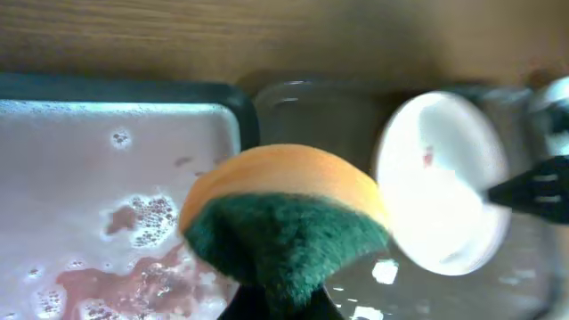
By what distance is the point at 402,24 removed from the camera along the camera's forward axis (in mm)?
348

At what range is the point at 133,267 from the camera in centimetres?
19.2

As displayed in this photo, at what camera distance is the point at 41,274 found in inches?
6.76

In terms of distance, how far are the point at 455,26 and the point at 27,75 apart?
46.8cm

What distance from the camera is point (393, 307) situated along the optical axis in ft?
0.926

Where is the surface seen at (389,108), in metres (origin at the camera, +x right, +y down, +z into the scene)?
(0.116, -0.057, 0.318)

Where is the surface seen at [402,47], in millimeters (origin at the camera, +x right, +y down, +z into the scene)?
(140, -134, 342)

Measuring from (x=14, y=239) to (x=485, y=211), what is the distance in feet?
1.479

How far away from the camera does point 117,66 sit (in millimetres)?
211

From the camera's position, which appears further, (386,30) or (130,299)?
(386,30)

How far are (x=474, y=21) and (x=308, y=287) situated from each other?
49.9 cm

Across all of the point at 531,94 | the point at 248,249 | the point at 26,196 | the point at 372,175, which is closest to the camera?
the point at 248,249

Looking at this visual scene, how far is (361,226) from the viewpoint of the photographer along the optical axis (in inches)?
2.96

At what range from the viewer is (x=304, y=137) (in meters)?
0.267

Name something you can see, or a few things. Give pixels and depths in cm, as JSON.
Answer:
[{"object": "small pinkish tray", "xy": [105, 177], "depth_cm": 19.2}]

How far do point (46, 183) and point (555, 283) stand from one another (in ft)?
1.969

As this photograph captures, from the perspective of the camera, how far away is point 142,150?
20.3 cm

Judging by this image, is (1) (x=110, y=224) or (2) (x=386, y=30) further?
(2) (x=386, y=30)
